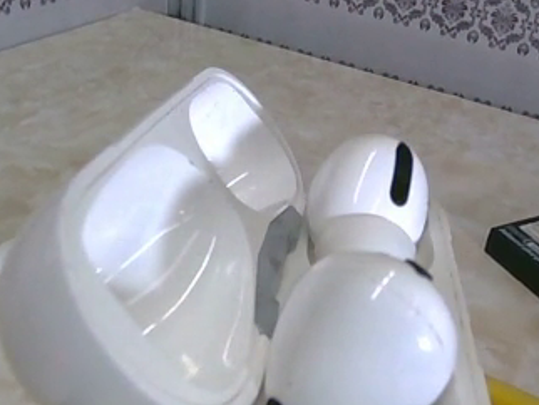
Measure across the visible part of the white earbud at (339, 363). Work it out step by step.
Actual size: about 1.5 cm
Opposite edges: (268, 363), (454, 363)
Apparent size = 454 - 268 = 186 px
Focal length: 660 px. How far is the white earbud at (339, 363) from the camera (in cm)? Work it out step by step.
Depth = focal length * actual size / apparent size = 660 * 1.5 / 186 = 5.3 cm
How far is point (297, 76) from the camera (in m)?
0.70
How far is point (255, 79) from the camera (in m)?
0.67
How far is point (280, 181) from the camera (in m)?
0.09
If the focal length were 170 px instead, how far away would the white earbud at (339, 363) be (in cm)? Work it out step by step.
Depth = focal length * actual size / apparent size = 170 * 1.5 / 186 = 1.4 cm
